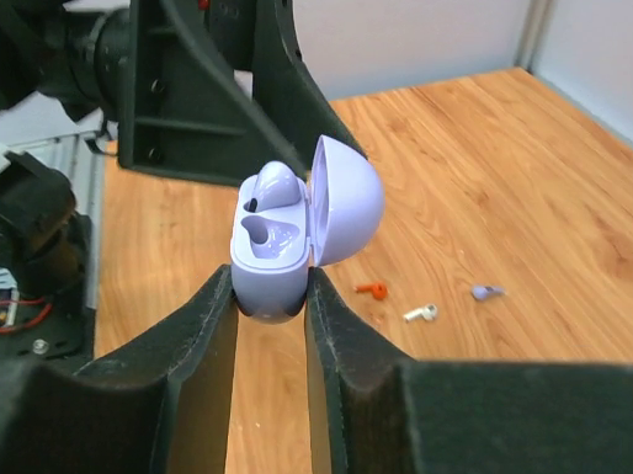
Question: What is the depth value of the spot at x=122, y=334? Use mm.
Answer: 471

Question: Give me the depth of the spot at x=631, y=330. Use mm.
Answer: 465

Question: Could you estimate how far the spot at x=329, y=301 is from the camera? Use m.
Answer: 0.114

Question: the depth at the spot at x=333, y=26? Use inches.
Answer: 28.5

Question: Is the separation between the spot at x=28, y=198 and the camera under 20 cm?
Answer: No

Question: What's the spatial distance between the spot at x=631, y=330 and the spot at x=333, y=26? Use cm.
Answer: 55.5

